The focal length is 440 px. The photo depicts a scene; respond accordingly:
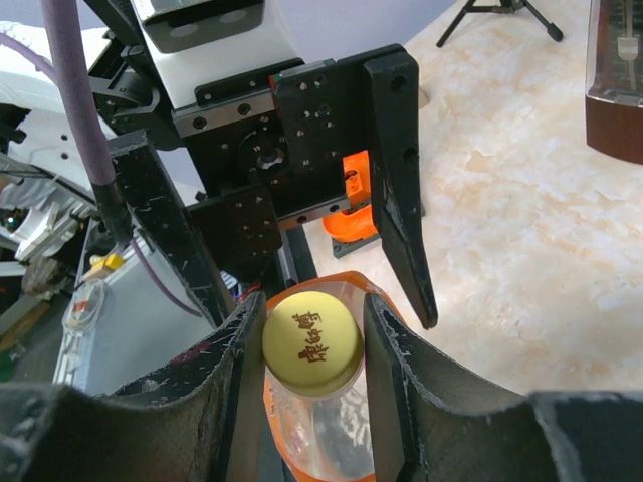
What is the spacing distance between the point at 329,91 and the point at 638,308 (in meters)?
0.31

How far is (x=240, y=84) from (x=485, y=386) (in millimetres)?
158

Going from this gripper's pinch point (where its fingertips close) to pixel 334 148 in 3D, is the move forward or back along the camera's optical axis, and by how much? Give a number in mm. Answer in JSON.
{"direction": "forward", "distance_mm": 62}

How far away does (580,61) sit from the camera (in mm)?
486

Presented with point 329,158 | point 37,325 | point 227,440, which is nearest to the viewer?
point 227,440

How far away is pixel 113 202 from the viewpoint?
6.65 inches

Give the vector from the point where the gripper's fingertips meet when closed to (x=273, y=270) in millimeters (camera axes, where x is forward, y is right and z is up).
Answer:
(462, -65, -20)

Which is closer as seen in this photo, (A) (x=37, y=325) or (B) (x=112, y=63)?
(B) (x=112, y=63)

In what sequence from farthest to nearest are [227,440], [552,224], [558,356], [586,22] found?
[586,22] → [552,224] → [558,356] → [227,440]

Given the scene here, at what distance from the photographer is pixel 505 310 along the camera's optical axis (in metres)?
0.40

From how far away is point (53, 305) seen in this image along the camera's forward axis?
324.7cm

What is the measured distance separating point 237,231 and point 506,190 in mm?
340

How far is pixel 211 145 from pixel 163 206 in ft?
0.13

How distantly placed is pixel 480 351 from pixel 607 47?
0.27 m

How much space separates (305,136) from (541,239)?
305 mm

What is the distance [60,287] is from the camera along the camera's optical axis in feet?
5.77

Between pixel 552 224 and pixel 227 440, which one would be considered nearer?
pixel 227 440

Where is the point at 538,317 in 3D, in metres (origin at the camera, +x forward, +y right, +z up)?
(0.376, 0.190, -0.068)

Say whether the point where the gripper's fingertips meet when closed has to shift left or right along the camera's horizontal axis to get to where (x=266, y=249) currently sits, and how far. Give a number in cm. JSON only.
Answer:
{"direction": "left", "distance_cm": 2.9}

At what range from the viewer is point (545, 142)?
0.46 m

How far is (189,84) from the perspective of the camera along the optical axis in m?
0.18

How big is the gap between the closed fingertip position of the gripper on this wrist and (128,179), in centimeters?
8.9

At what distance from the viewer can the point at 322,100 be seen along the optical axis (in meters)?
0.19

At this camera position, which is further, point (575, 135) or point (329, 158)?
point (575, 135)

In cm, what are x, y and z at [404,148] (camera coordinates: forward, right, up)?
(19.2, 3.7, 4.1)

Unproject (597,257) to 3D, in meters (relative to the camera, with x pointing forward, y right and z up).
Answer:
(0.370, 0.240, -0.014)

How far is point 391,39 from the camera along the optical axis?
30.42 inches
